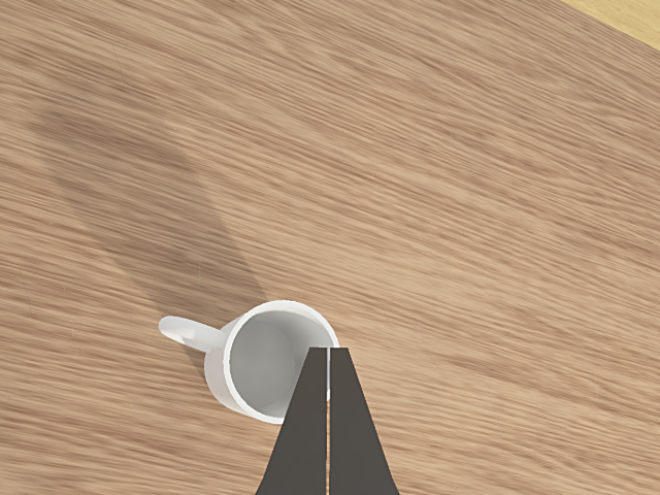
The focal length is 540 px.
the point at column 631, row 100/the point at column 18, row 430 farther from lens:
point at column 631, row 100
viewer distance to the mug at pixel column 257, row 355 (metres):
0.377
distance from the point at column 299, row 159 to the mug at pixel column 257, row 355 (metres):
0.157
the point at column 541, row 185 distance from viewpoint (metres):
0.504
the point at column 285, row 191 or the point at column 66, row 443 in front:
point at column 66, row 443
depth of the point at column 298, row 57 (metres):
0.447
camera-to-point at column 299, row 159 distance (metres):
0.427
